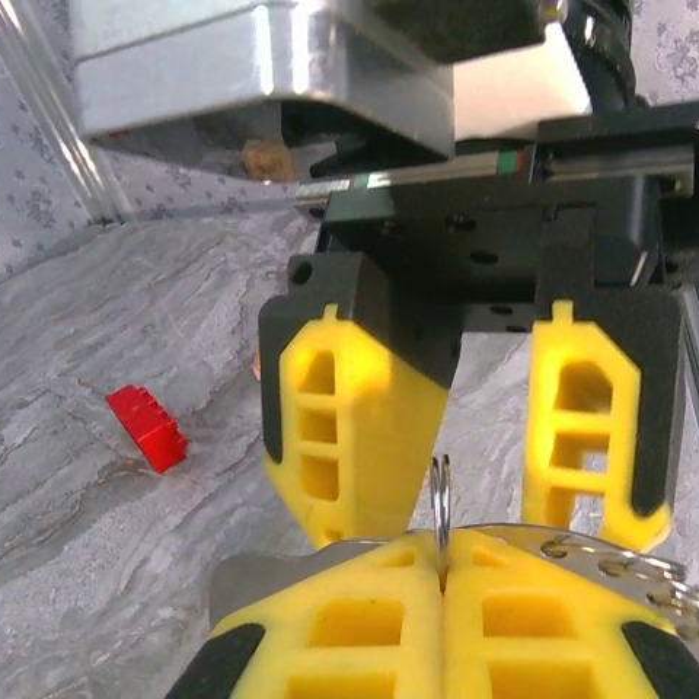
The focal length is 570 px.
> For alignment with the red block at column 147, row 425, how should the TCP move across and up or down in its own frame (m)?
It's 0.178 metres left and 0.121 metres down in the gripper's frame.
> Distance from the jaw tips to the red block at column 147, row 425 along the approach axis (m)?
Estimated 0.225 metres.
